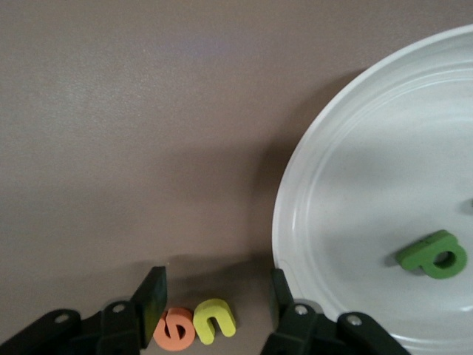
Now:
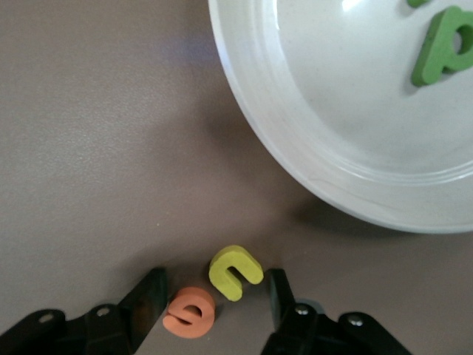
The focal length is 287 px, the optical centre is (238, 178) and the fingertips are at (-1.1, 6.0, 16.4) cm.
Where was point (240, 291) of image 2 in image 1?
[213, 338]
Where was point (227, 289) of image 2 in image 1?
[203, 333]
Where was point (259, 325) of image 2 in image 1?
out of view
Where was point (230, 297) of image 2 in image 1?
[203, 341]
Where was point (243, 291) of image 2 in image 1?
[215, 339]
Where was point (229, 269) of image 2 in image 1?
[210, 319]
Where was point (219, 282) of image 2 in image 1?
[199, 327]
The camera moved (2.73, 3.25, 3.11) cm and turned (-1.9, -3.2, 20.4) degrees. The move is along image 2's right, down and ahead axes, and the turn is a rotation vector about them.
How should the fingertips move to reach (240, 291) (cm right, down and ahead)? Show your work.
Match in image 1: (213, 338)
Lens distortion: small
With the camera's turn undone = (213, 338) rotated by (1.9, 3.2, -20.4) degrees = (284, 322)
Parallax in x = 284 - 240 = 44 px
Pixels from centre = 284 - 238 = 46 px
Depth = (focal length * move right - pixels from centre * move ahead) / parallax = (287 * 2.73 - 46 * 3.11) / 44 = (783.51 - 143.06) / 44 = 640.45 / 44 = 14.6 cm
Right of the camera = (x - centre x) * depth / focal length = (240 - 238) * 14.6 / 287 = 0.1 cm
Down from the camera = (y - centre y) * depth / focal length = (291 - 178) * 14.6 / 287 = 5.7 cm
Offset = (right, down, depth) - fingertips = (0.1, 5.7, 14.6) - (-1.1, 6.0, 16.4) = (1.2, -0.3, -1.8) cm
Between the fingers? yes
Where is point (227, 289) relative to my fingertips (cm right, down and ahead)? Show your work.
Match in image 1: (203, 333)
Lens distortion: small
With the camera's turn undone = (203, 333) rotated by (1.9, 3.2, -20.4) degrees = (273, 321)
Parallax in x = 273 - 227 = 46 px
Pixels from centre = 273 - 238 = 35 px
Depth = (focal length * move right - pixels from centre * move ahead) / parallax = (287 * 2.73 - 35 * 3.11) / 46 = (783.51 - 108.85) / 46 = 674.66 / 46 = 14.7 cm
Right of the camera = (x - centre x) * depth / focal length = (227 - 238) * 14.7 / 287 = -0.6 cm
Down from the camera = (y - centre y) * depth / focal length = (289 - 178) * 14.7 / 287 = 5.7 cm
Offset = (right, down, depth) - fingertips = (-0.6, 5.7, 14.7) - (-1.1, 6.0, 16.4) = (0.5, -0.3, -1.7) cm
Between the fingers? yes
